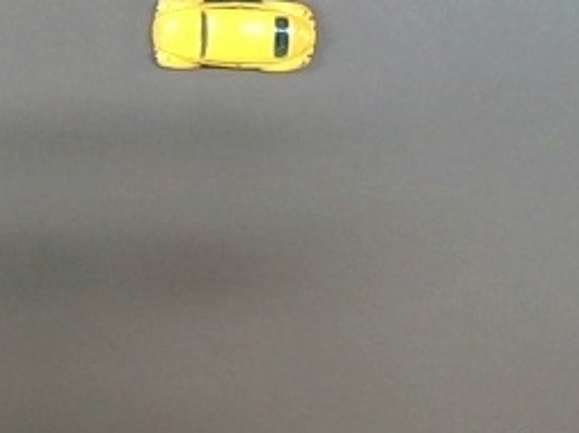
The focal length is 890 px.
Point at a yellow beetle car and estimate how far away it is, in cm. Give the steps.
Location: (234, 30)
Endpoints: (151, 31), (316, 35)
Size in the image = sqrt((316 - 151)**2 + (35 - 31)**2) = 165 px
Actual size ~ 10.5 cm
Distance from the camera = focal length * actual size / size in the image = 890 * 10.5 / 165 = 56.6 cm
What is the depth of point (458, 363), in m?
0.613
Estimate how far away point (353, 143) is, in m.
0.598
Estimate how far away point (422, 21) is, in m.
0.583
